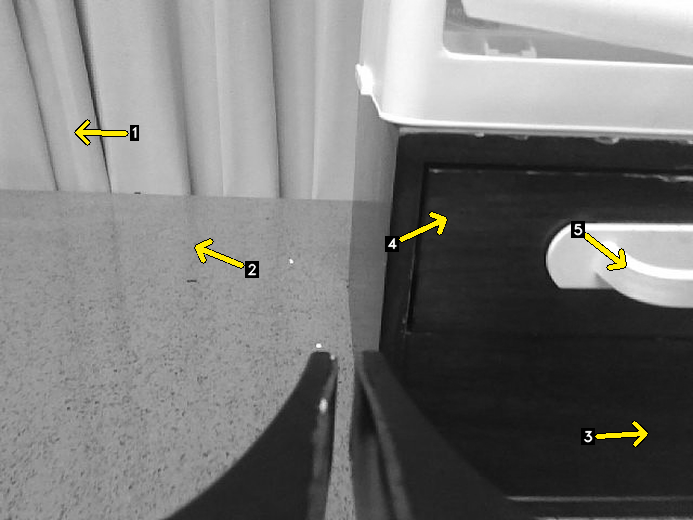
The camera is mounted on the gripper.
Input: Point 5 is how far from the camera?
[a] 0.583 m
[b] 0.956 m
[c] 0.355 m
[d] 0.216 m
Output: [d]
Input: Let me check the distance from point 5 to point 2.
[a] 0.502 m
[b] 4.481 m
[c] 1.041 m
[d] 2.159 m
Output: [a]
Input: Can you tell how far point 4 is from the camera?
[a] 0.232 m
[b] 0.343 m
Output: [a]
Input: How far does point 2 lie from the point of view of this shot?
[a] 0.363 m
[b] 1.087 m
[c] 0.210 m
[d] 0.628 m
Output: [d]
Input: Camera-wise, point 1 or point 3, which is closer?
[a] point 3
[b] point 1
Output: [a]
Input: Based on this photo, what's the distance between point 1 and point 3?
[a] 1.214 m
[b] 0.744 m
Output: [b]
